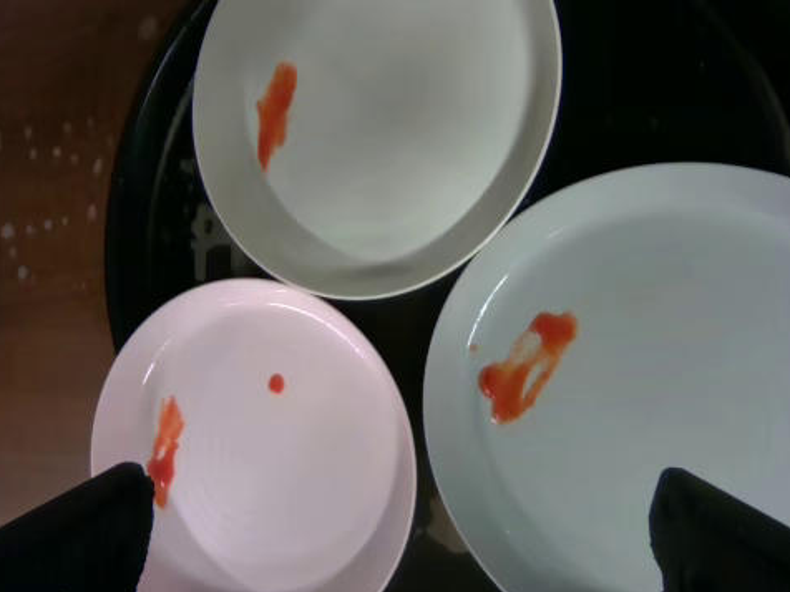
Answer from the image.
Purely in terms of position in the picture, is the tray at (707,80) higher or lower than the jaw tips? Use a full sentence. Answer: The tray at (707,80) is higher in the picture.
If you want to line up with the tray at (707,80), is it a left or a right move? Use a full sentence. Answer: With respect to the fingers, the tray at (707,80) is located on the right.
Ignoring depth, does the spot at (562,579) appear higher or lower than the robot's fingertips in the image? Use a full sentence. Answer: The spot at (562,579) is lower in the image.
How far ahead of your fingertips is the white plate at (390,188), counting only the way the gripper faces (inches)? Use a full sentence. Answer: Measured along the approach axis, the fingertips are short of the white plate at (390,188) by 7.5 in.
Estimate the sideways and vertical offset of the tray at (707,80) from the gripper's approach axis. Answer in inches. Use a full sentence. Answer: The alignment correction needed for the tray at (707,80) in the gripper frame is 4.7 in to the right and 2.4 in up.
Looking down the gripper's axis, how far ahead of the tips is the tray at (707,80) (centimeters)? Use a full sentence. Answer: The tray at (707,80) lies ahead of the gripper tips, along the gripper axis, by 15.5 cm.
